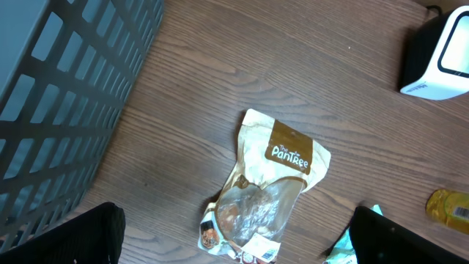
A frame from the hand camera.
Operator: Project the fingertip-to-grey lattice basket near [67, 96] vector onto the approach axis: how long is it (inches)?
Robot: 4.0
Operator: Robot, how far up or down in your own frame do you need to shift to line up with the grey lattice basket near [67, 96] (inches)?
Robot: 0.7 up
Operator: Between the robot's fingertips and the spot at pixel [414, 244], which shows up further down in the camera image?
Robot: the spot at pixel [414, 244]
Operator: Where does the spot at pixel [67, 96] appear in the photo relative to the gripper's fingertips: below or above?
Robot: above
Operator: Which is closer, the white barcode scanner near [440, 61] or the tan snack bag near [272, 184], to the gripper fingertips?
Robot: tan snack bag
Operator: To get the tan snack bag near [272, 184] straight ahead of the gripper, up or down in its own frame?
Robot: down
